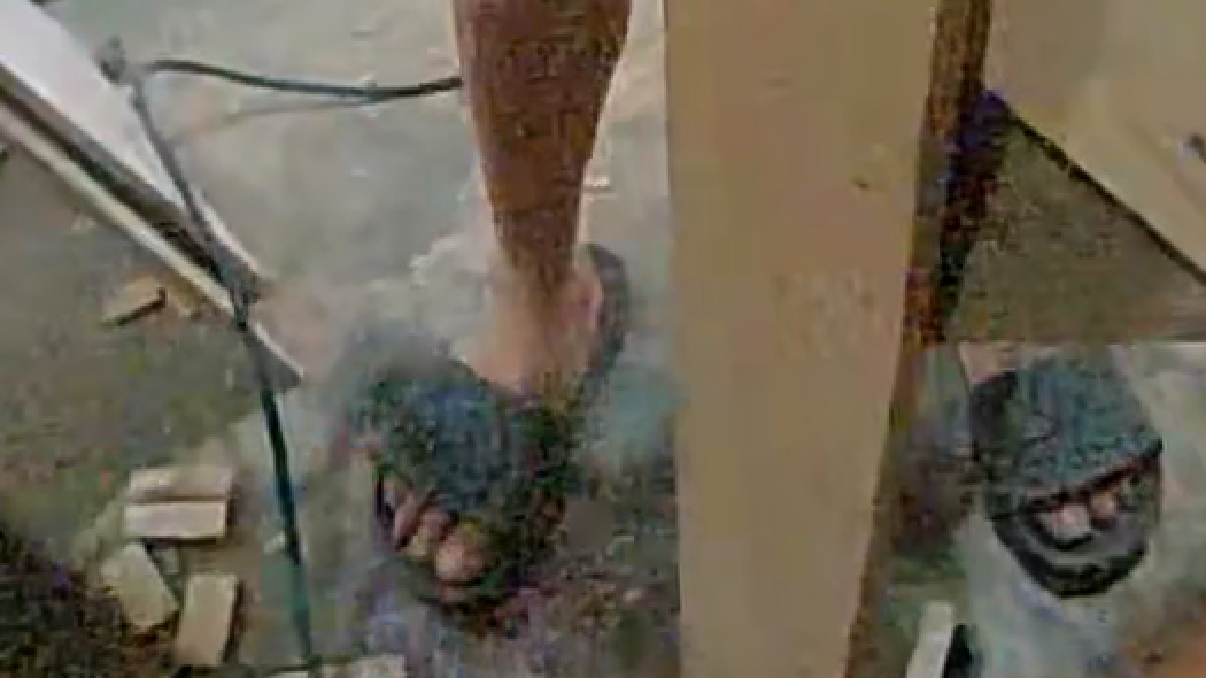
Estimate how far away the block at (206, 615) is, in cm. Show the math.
Edge pixels: (217, 572), (198, 669)
True size ≈ 6.2 cm
Size in pixels = √((217 − 198)² + (669 − 572)²) = 99 px
Focal length ≈ 1620 px
Distance from the camera = focal length × true size ÷ size in pixels = 1620 × 6.2 ÷ 99 = 101.5 cm
